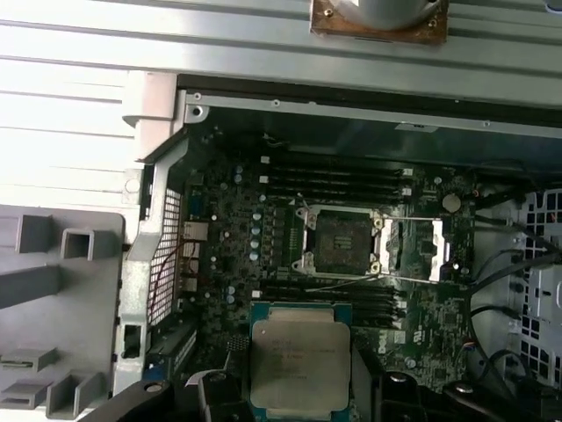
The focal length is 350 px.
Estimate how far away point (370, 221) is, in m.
0.37
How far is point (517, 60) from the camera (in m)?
0.41
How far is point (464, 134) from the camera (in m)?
0.24
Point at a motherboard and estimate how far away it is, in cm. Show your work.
Location: (285, 226)
Edges: (182, 254), (471, 275)
Apparent size = √((471 − 182)² + (275 − 254)²) = 290 px
Real size ≈ 30.2 cm
Distance from the camera = focal length × real size ÷ apparent size = 350 × 30.2 ÷ 290 = 36.4 cm
